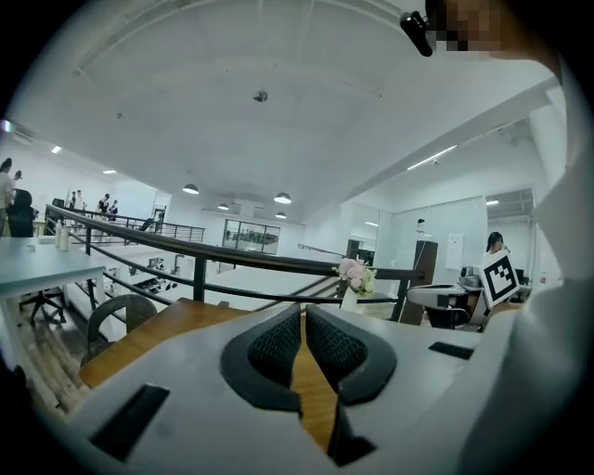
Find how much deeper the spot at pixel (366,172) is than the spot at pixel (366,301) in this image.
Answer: 106.6 cm
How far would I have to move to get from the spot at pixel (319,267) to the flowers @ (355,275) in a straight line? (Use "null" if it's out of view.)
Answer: 25.1 cm
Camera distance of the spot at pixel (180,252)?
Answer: 66.0 cm
